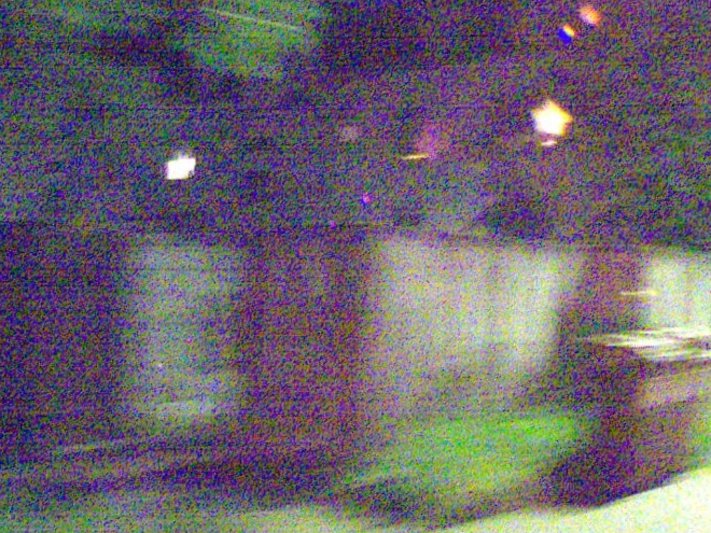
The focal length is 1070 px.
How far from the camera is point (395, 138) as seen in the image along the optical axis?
28.3 metres

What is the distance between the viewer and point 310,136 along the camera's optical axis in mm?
29515

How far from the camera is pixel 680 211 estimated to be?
22153 mm

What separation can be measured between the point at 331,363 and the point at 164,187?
26.4 m

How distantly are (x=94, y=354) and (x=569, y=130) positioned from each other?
1820cm

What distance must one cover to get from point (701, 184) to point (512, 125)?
5.46 m

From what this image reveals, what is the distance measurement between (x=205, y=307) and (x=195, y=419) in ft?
4.04

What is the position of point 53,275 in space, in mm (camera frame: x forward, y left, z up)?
(8740, 2533, -67)

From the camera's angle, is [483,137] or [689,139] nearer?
[689,139]

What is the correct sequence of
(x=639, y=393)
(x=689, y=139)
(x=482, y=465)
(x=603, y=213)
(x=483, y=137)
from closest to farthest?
(x=482, y=465)
(x=639, y=393)
(x=689, y=139)
(x=603, y=213)
(x=483, y=137)

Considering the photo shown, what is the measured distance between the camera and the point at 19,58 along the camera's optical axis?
8563mm

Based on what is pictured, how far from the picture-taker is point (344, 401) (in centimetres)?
798

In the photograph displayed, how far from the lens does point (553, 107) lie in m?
25.7

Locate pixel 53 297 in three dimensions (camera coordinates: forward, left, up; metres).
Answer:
(8.75, 2.54, -0.25)

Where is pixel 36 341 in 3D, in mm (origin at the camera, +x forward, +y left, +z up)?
(8962, 2757, -629)

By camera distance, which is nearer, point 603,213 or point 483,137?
point 603,213

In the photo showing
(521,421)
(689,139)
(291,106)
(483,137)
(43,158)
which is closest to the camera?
(521,421)

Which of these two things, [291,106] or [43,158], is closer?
[291,106]

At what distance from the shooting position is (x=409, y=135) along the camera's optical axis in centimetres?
2812

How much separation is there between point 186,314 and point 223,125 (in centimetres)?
2287

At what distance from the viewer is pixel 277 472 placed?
8325mm

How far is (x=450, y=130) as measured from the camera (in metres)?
27.3

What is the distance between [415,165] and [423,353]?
19664mm
